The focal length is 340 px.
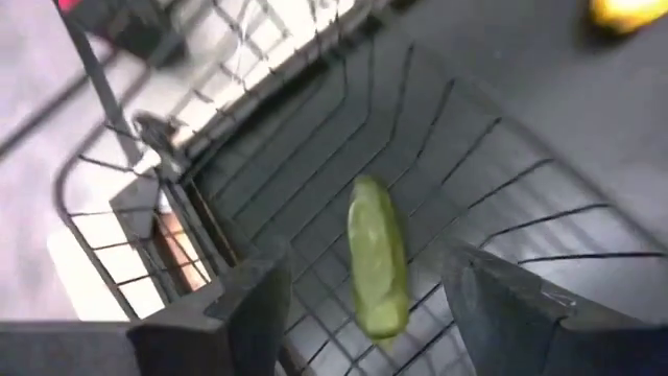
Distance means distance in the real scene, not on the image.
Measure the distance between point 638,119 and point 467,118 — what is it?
0.12 meters

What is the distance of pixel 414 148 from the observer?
0.28 metres

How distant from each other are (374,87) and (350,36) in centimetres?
5.0

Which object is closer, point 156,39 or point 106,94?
point 156,39

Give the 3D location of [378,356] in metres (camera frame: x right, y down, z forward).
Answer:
(0.034, 0.135, 0.275)

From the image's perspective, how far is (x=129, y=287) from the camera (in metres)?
0.32

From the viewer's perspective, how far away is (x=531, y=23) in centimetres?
26.8

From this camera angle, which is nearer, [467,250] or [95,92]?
[467,250]

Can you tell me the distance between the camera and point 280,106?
0.32 m

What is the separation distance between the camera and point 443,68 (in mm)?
282

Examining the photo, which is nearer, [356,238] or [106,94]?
[356,238]

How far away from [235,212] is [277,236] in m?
0.05

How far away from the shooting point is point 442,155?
0.28 meters

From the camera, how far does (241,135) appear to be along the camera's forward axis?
323mm

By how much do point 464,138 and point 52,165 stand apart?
1778mm

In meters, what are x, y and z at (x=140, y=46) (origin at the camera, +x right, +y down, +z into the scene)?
(-0.678, -0.498, 1.155)

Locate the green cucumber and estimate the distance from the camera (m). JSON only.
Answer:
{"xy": [377, 256], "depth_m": 0.250}

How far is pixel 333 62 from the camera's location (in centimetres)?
30.6
